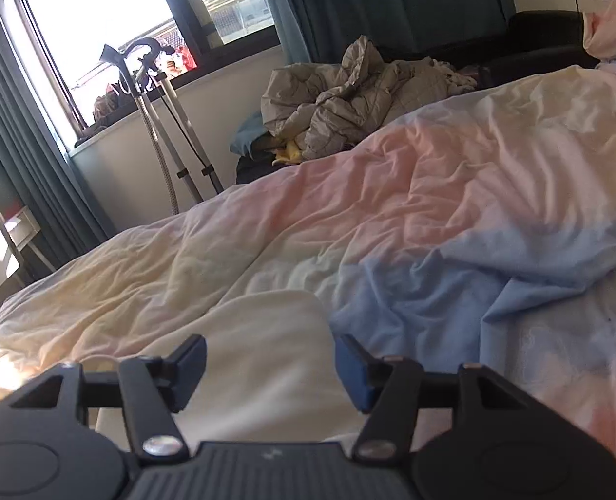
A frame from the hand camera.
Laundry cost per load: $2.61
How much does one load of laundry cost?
One load of laundry costs $2.61.
Is point (197, 102) less than 300 centimetres away from where the picture was taken?
yes
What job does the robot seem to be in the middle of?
Possibly handling or tidying the bedding.
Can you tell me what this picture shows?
A black two-fingered gripper faces a rumpled, multicoloured cover in a bright room, with a heap of clothes and a metal-legged stand near a window.
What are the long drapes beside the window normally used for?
They are normally used to block light and give privacy.
